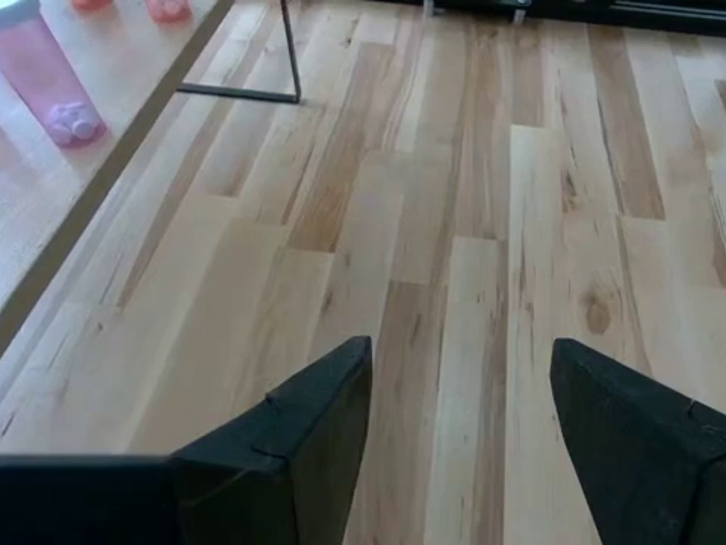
Does the pink bottle at [27, 62] lie closer than 9.7 cm to the tips of the claw? (yes/no)
no
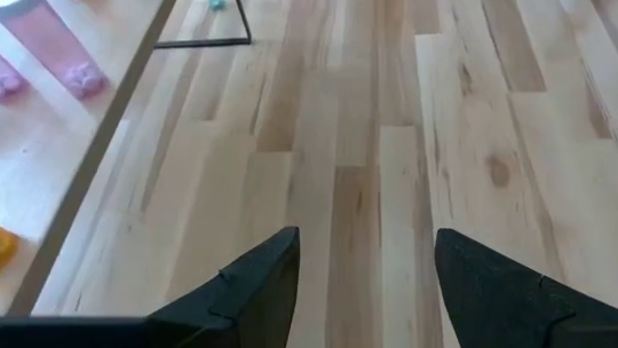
Does the pink medicine bottle at [14, 2] lie closer than 40 cm to the tips of the claw? (yes/no)
yes
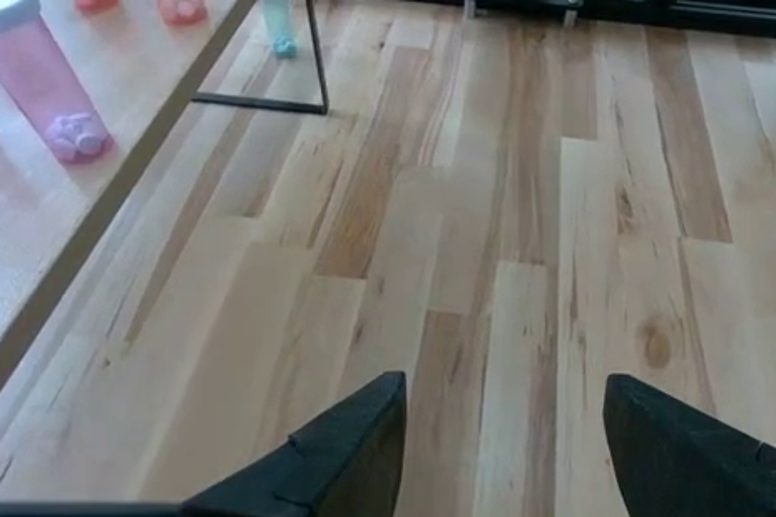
Does the pink bottle at [4, 30] lie closer than 40 cm to the tips of the claw? (yes/no)
yes
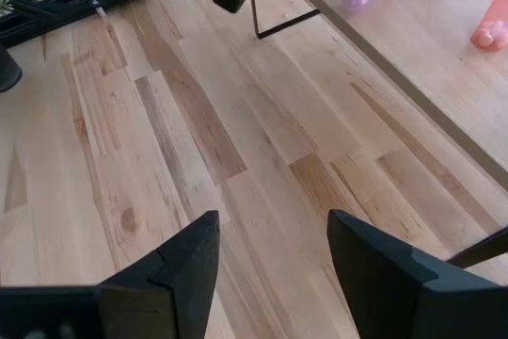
Does the pink bottle at [500, 24] lie closer than 40 cm to the tips of the claw? (yes/no)
yes
